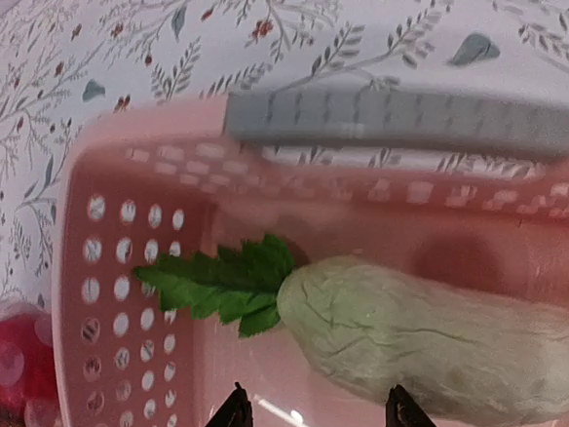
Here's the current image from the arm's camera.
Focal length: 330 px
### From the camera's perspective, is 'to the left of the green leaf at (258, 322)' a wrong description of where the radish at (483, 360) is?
yes

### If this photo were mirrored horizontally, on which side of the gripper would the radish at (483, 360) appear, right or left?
left

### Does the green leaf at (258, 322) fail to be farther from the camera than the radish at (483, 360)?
no

